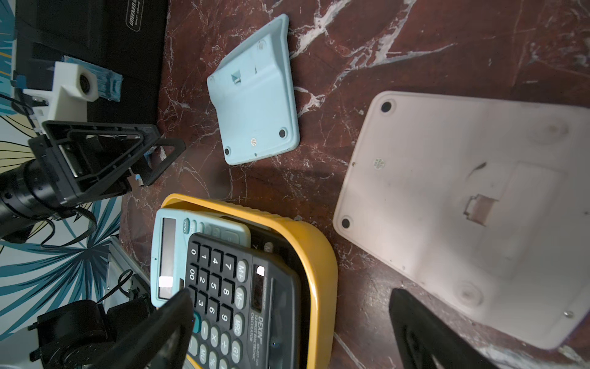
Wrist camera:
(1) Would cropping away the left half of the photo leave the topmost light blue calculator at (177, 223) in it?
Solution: no
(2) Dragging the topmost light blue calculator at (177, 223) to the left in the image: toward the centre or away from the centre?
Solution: away from the centre
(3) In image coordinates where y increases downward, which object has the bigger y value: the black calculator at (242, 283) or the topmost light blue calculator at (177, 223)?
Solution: the black calculator
